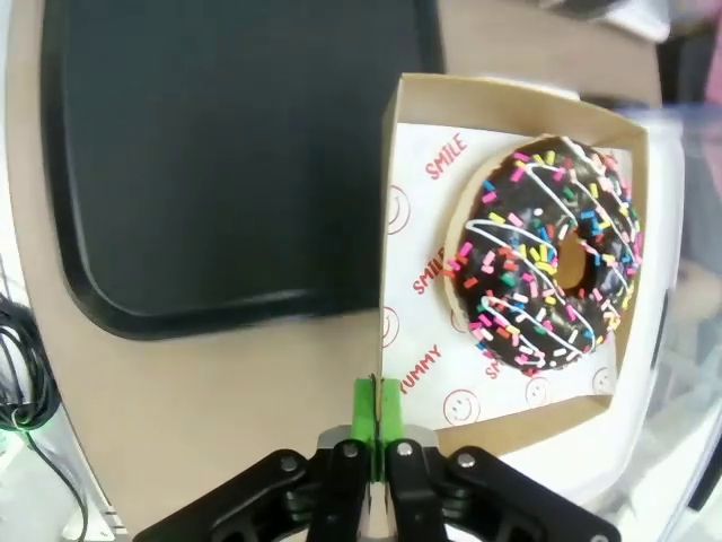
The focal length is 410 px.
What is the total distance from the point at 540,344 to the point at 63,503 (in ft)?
1.668

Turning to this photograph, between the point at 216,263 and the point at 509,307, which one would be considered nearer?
the point at 509,307

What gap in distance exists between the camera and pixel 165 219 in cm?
22.5

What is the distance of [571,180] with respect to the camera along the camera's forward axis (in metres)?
0.126

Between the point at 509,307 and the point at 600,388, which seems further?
the point at 600,388

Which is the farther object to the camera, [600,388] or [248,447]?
[248,447]

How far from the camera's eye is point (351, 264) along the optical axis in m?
0.245

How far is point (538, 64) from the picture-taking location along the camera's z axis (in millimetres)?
232

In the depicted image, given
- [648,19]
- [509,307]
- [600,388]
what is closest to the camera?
[509,307]

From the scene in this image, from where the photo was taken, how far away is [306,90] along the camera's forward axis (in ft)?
0.718

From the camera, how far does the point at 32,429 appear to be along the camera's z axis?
351 millimetres

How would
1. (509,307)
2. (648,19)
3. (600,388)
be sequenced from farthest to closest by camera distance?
(648,19)
(600,388)
(509,307)

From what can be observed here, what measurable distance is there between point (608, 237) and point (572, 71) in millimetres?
179

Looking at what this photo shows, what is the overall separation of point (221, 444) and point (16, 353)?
29.1cm

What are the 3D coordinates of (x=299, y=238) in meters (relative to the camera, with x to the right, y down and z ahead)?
(-0.032, -0.026, 0.239)

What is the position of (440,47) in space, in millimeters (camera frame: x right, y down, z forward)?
(53, -145, 221)

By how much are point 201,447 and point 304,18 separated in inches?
11.41

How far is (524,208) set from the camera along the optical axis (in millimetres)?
128

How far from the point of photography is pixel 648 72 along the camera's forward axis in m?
0.241

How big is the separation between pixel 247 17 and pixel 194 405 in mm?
249

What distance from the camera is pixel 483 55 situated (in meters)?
0.226

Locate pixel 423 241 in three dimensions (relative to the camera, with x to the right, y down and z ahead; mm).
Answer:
(25, -16, 148)

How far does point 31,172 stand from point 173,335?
15.1 cm
